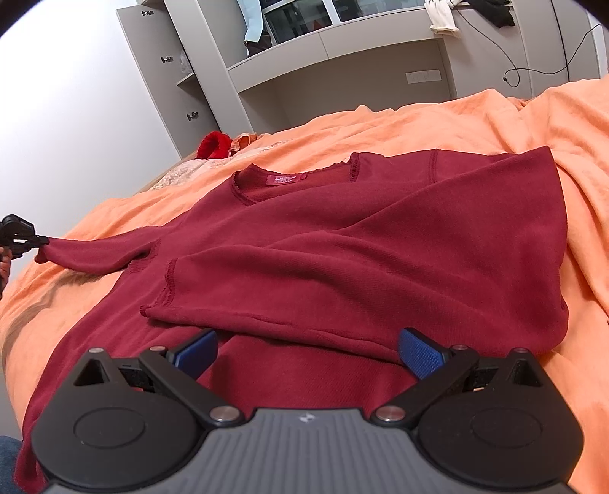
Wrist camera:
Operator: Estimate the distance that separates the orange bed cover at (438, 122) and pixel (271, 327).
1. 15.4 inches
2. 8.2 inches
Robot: 1.
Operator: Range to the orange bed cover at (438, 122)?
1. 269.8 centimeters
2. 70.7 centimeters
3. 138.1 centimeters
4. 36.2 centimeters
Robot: 4.
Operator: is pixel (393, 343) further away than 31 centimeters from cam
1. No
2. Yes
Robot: 1.
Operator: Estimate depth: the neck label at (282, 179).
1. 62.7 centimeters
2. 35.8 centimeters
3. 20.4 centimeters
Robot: 2.
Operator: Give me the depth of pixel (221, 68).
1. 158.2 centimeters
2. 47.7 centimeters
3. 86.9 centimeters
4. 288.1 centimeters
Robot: 1.
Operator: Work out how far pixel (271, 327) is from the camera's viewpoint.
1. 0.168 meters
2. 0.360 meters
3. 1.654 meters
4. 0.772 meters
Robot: 1.
